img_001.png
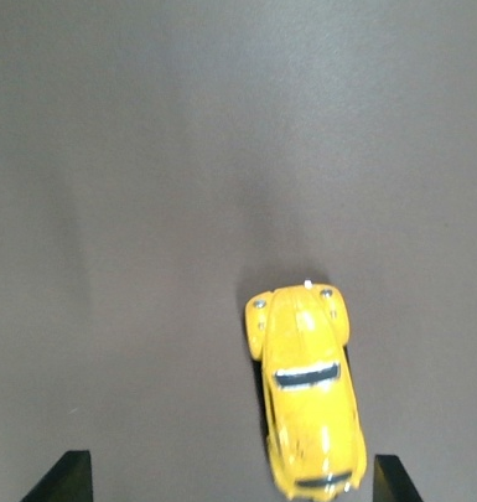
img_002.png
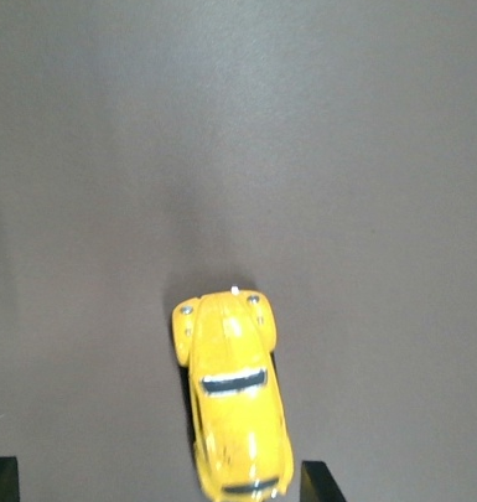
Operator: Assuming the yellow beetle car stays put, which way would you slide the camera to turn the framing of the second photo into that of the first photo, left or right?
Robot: left
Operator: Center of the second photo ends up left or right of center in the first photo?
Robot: right
